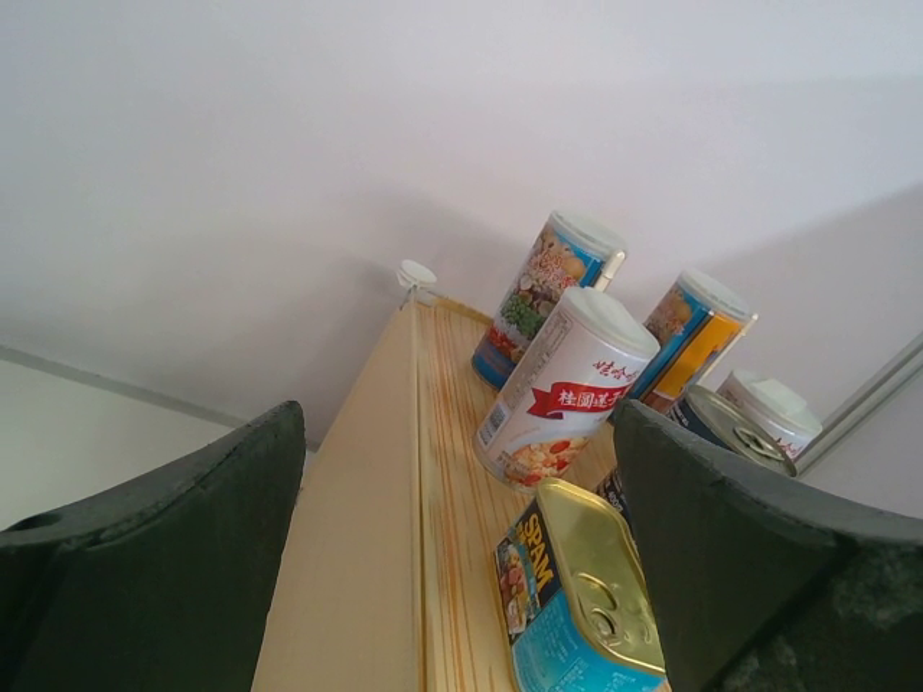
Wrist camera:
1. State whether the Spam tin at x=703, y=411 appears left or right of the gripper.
right
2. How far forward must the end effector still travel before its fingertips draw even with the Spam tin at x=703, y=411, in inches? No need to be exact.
3 in
